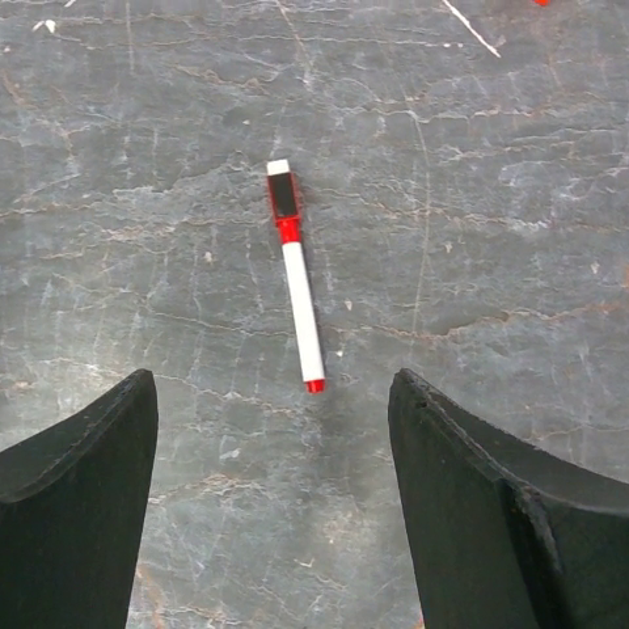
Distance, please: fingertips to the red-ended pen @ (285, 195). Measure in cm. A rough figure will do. 14 centimetres
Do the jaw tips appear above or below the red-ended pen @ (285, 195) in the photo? below
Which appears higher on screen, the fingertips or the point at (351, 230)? the point at (351, 230)
